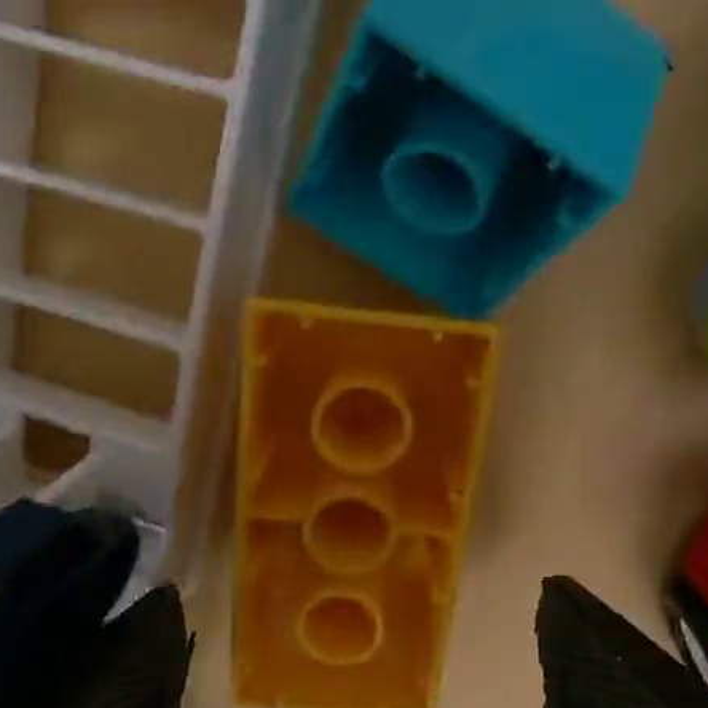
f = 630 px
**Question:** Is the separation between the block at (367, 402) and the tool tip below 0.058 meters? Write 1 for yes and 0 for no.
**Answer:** 1

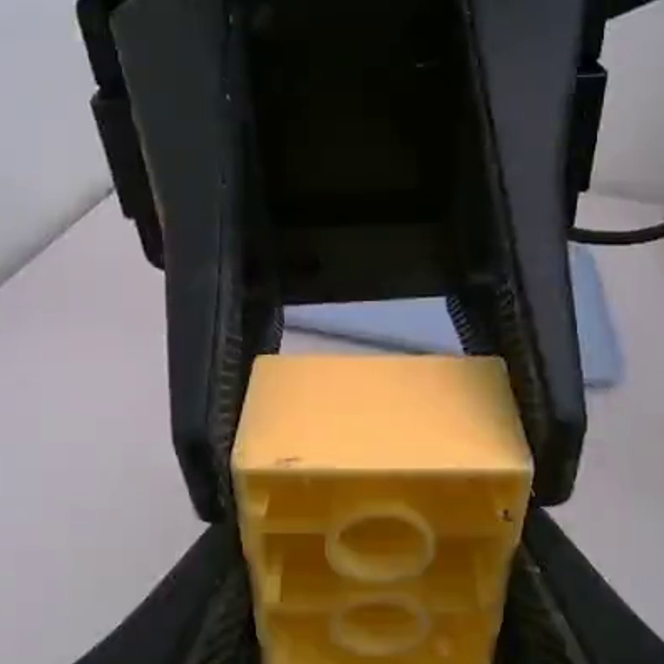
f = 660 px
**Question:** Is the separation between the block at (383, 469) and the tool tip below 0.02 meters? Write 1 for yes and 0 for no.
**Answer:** 0

